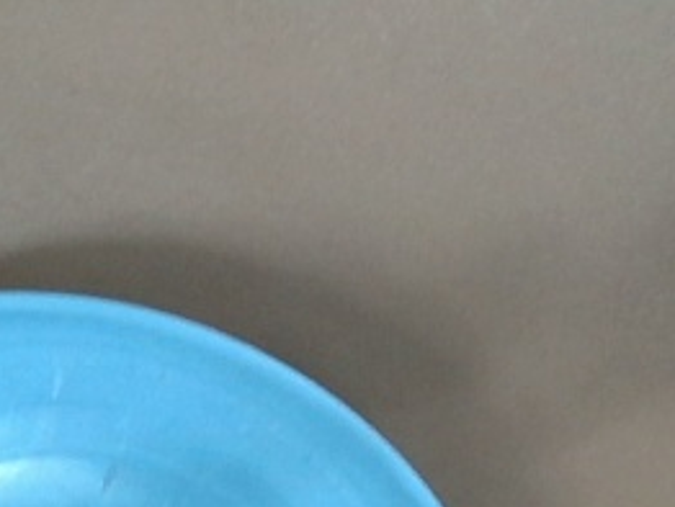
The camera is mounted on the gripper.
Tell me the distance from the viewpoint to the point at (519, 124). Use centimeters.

I'd say 21 cm.

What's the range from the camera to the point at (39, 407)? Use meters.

It's 0.21 m away.

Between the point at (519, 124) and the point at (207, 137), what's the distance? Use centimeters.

About 7 cm apart.

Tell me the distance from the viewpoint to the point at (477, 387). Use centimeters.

Somewhere near 22 cm.

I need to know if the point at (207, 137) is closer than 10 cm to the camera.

No.

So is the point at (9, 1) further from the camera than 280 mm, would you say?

No.

